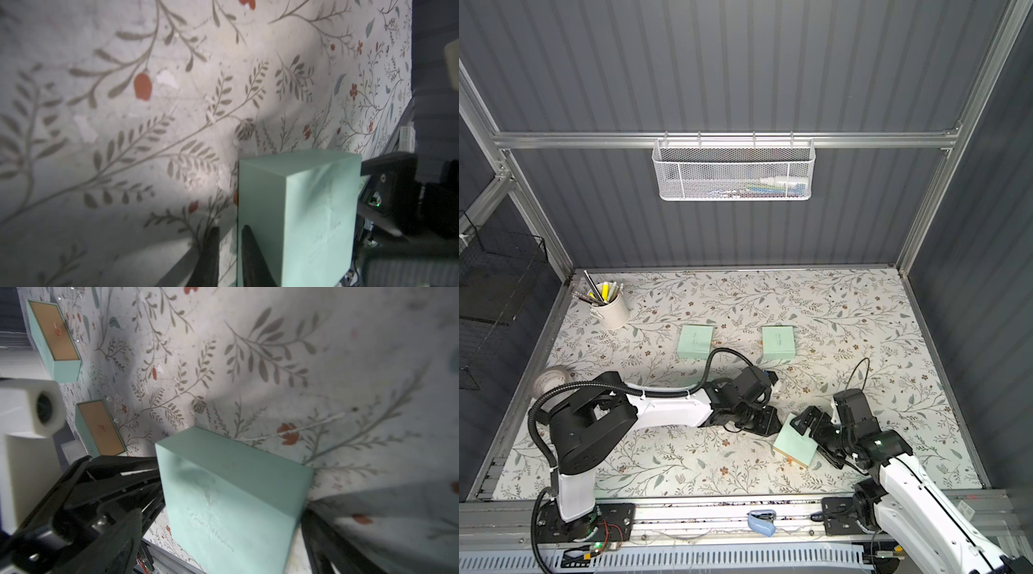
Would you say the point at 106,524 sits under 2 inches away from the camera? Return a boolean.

false

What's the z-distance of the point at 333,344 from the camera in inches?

2.7 inches

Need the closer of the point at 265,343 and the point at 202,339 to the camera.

the point at 265,343

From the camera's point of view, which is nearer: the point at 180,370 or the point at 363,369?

the point at 363,369

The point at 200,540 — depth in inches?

4.2 inches

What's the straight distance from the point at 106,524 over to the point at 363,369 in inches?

6.5 inches

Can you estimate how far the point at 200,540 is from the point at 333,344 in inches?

5.0 inches

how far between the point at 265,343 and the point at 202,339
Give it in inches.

1.8 inches

